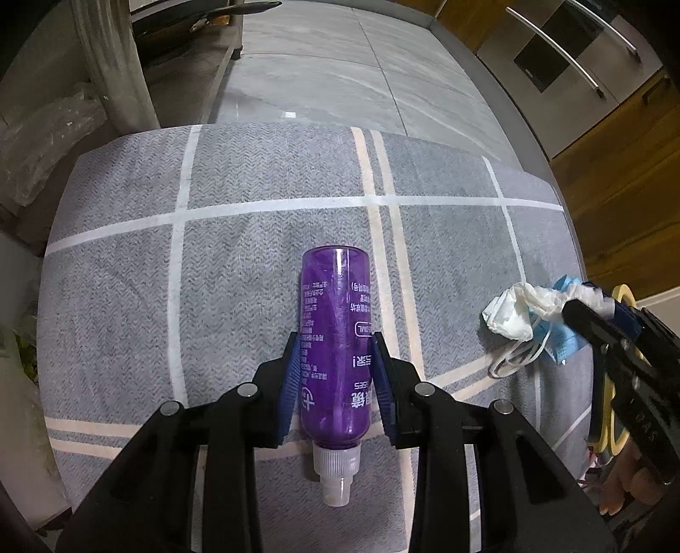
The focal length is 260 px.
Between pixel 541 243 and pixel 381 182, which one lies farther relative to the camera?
pixel 541 243

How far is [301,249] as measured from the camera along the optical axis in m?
0.140

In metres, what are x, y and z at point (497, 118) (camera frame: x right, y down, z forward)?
(0.571, -0.573, 0.666)

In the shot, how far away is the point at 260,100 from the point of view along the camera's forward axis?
44.6cm

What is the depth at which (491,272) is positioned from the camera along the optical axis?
0.555 ft

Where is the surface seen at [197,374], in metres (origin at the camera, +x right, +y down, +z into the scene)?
(-0.069, 0.047, 0.110)

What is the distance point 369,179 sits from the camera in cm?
16.2

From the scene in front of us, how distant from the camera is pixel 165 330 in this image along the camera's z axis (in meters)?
0.111

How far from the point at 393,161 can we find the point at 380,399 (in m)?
0.155

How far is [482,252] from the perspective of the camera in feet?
0.562

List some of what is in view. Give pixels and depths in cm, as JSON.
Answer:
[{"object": "tissue", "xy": [516, 312], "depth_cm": 14.7}, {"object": "grey checked cloth", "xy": [238, 264], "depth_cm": 12.9}, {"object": "purple spray bottle", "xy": [335, 348], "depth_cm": 10.2}]

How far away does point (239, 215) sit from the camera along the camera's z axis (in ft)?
0.444

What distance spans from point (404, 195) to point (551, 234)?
0.185 metres

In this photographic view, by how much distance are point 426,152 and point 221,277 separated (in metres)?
0.174

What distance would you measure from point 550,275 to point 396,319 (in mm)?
179

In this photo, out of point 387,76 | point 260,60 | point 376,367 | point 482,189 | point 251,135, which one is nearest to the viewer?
point 376,367

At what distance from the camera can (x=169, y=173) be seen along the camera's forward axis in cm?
12.9

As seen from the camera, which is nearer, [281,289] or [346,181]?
[281,289]
